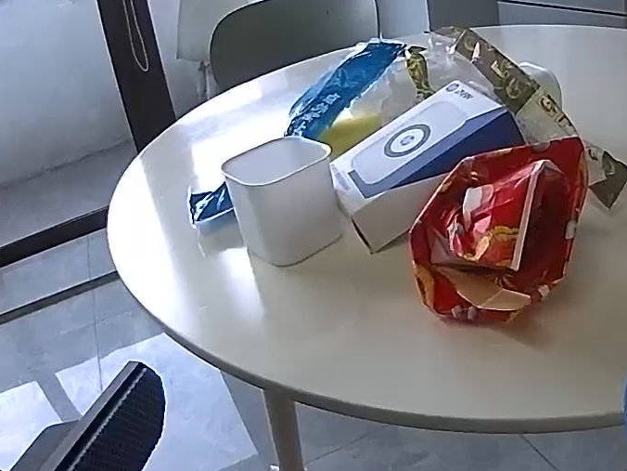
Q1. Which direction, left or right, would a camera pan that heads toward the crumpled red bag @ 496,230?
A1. right

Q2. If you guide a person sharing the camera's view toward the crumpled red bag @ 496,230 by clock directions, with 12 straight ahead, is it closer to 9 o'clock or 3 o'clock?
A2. 3 o'clock

